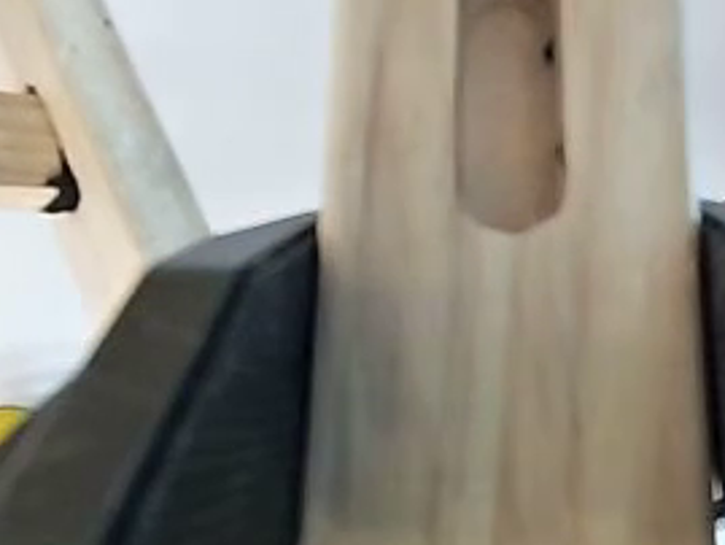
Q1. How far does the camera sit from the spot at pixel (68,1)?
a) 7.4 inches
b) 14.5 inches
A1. a

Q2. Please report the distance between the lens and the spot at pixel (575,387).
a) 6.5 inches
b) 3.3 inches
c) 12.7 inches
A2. b

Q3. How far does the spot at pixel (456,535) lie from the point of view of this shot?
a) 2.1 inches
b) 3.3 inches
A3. b

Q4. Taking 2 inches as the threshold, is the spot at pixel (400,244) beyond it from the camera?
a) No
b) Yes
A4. b

